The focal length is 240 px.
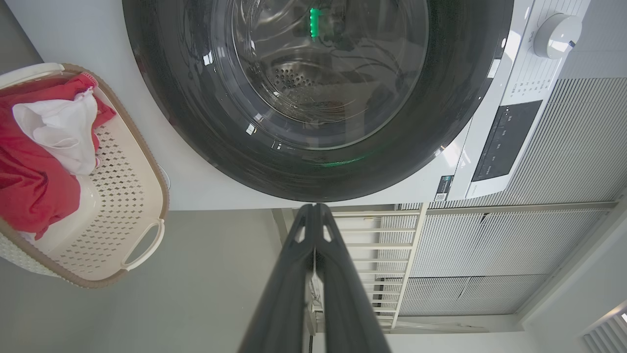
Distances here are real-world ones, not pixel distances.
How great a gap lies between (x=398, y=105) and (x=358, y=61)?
95 millimetres

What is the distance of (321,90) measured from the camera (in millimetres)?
413

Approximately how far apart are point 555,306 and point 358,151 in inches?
118.69

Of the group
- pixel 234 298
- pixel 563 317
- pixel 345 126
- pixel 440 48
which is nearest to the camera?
pixel 440 48

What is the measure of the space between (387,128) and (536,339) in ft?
10.967

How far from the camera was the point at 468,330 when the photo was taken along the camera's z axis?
8.328 ft

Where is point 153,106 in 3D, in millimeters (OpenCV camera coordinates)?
(-287, -146, 402)

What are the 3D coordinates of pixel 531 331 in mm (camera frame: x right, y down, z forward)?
(2267, 1505, 2404)

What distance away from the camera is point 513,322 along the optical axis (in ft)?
8.298

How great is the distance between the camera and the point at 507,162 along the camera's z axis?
1.533 feet

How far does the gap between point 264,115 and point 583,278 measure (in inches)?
114.69

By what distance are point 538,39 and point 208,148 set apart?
535 millimetres

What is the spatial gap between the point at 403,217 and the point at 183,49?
172.9cm

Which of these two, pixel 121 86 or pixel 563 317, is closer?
pixel 121 86

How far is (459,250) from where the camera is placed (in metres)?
2.024

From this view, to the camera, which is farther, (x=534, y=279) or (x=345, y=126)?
(x=534, y=279)

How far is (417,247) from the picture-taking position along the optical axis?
200.4 cm

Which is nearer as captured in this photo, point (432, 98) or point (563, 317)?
point (432, 98)

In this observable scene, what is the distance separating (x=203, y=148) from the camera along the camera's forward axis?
0.405m

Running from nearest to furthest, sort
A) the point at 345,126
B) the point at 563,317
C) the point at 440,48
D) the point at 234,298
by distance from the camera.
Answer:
the point at 440,48 → the point at 345,126 → the point at 234,298 → the point at 563,317

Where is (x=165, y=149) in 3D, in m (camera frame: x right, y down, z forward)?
(-0.301, -0.080, 0.460)

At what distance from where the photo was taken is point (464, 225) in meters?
1.856

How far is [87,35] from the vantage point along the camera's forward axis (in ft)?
1.091
